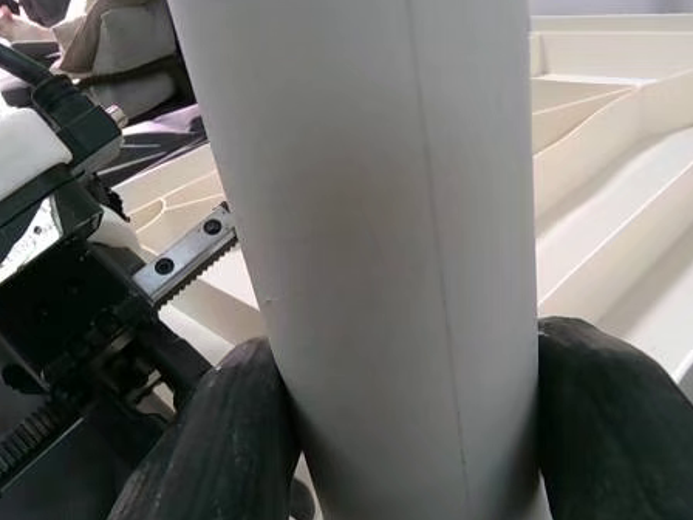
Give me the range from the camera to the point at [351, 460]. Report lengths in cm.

7.5 cm

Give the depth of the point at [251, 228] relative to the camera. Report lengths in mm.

68 mm

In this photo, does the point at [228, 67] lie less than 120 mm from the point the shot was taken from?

yes

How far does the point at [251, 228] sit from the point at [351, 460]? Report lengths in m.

0.031 m

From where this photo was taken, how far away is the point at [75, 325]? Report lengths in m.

0.157 m

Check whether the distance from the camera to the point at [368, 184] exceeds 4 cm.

yes

